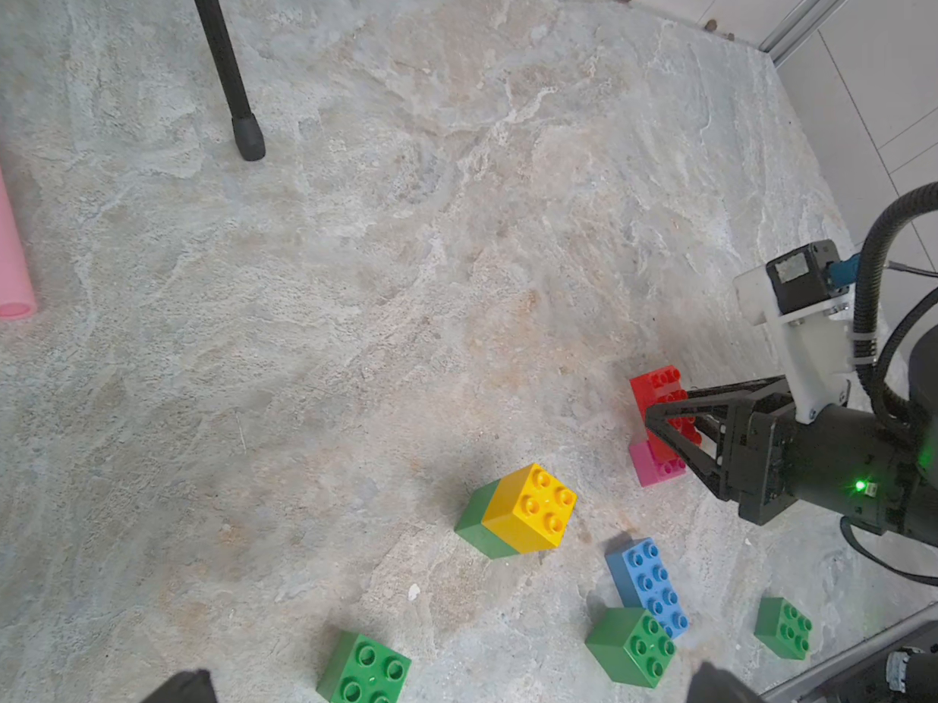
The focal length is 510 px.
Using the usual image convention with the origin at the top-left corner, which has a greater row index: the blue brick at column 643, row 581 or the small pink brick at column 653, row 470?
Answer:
the blue brick
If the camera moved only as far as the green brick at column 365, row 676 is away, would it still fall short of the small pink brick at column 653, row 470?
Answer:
yes
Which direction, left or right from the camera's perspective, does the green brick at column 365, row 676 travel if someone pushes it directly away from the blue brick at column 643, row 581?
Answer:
left
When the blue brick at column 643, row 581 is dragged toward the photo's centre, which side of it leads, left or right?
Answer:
left
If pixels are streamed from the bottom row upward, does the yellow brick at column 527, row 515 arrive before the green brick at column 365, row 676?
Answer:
no
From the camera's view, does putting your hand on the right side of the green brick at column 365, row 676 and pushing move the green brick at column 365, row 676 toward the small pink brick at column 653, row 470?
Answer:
no
